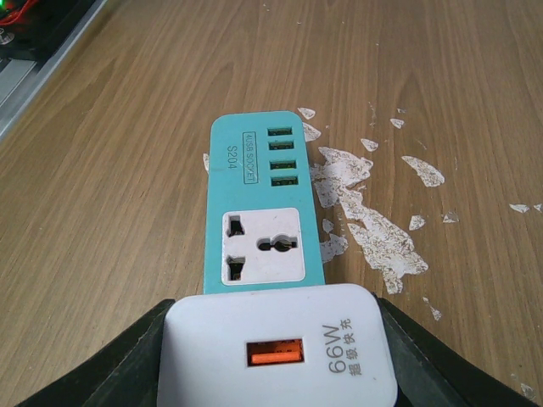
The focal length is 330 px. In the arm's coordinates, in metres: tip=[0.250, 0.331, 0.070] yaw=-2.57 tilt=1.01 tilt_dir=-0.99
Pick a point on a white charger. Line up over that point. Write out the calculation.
White charger: pixel (300, 347)
Going straight down, the gripper lands at: (274, 318)
Error right in the picture ≈ 0.007 m
Error up in the picture ≈ -0.010 m
Picture right, in the arm's axes = (cos(yaw), sin(yaw)) = (cos(-2.57), sin(-2.57)) = (-0.841, -0.541)
Picture up, in the arm's axes = (-sin(yaw), cos(yaw)) = (0.541, -0.841)
Move = error right · picture right + error up · picture up = 0.007 · (-0.841, -0.541) + (-0.010) · (0.541, -0.841) = (-0.011, 0.005) m
Goal = tip + move = (0.250, 0.331) + (-0.011, 0.005) = (0.239, 0.336) m
Distance to move = √((-0.011)² + 0.005²) = 0.012 m
Lined up before the move (within 0.02 m)? 0.012 < 0.02, so yes
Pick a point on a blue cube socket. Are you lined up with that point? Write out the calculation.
Blue cube socket: pixel (263, 246)
Going straight down, the gripper lands at: (274, 318)
Error right in the picture ≈ -0.005 m
Error up in the picture ≈ 0.038 m
Picture right, in the arm's axes = (cos(yaw), sin(yaw)) = (cos(-2.57), sin(-2.57)) = (-0.841, -0.541)
Picture up, in the arm's axes = (-sin(yaw), cos(yaw)) = (0.541, -0.841)
Move = error right · picture right + error up · picture up = -0.005 · (-0.841, -0.541) + 0.038 · (0.541, -0.841) = (0.025, -0.029) m
Goal = tip + move = (0.250, 0.331) + (0.025, -0.029) = (0.275, 0.302) m
Distance to move = √(0.025² + (-0.029)²) = 0.038 m
Lined up (within 0.02 m)? 0.038 ≥ 0.02, so no
